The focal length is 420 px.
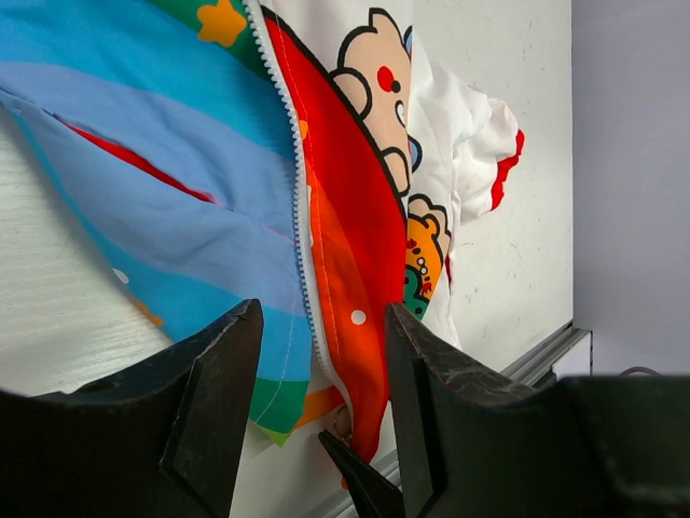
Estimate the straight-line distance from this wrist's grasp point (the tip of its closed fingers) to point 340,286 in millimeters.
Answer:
84

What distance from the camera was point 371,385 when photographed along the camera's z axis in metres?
0.25

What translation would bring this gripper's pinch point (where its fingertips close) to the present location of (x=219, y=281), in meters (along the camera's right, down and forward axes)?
(-0.050, -0.008, 0.050)

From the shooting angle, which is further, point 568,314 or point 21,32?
point 568,314

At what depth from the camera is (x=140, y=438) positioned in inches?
2.42

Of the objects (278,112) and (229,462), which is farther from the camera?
(278,112)

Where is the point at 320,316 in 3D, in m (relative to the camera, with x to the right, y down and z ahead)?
(-0.009, 0.030, 0.236)

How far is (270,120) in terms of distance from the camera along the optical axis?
20.8 centimetres

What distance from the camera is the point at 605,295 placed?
2.313 feet

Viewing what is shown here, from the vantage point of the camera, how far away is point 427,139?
0.858 ft

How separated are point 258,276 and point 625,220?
0.68 m

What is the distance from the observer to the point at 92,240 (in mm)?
176

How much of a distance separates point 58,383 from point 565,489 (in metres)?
0.20

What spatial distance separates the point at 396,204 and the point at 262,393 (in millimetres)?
119

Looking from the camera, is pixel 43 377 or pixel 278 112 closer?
pixel 43 377

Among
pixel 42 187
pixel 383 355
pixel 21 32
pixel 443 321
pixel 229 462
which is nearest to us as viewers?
pixel 229 462

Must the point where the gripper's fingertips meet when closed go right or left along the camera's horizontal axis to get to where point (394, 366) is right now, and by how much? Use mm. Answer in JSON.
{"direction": "right", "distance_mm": 22}

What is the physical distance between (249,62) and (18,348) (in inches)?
6.14

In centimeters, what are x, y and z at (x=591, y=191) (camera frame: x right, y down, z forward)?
(42.0, -11.8, 69.2)

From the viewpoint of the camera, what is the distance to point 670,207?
2.057ft

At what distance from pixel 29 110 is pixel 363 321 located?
0.18 metres

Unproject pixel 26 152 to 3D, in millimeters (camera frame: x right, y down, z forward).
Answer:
(-120, -43, 162)

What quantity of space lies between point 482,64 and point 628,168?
0.39 meters

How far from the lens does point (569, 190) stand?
2.105 ft

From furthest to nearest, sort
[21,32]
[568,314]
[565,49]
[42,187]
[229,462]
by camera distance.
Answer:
[568,314]
[565,49]
[42,187]
[21,32]
[229,462]

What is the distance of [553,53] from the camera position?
1.855 feet

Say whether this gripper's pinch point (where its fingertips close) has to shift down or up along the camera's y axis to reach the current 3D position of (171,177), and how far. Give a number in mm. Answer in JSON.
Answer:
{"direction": "up", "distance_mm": 53}
